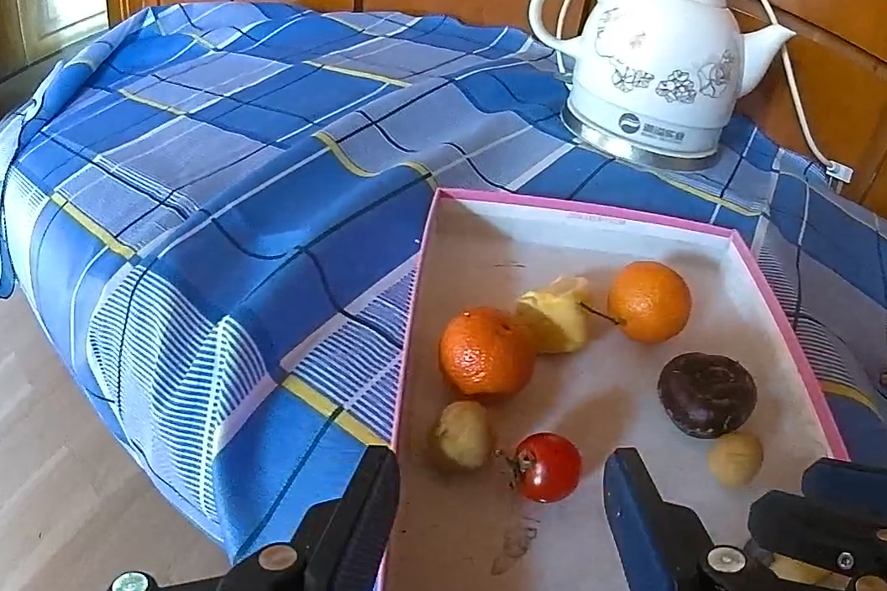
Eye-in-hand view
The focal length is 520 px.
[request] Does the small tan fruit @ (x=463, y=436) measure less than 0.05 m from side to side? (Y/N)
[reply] Y
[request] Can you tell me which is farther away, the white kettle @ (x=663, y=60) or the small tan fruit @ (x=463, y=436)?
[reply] the white kettle
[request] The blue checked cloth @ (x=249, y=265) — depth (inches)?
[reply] 10.2 in
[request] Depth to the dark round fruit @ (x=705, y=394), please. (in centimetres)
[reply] 20.4 cm
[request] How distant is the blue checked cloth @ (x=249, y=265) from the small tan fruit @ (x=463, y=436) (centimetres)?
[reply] 16.5 cm
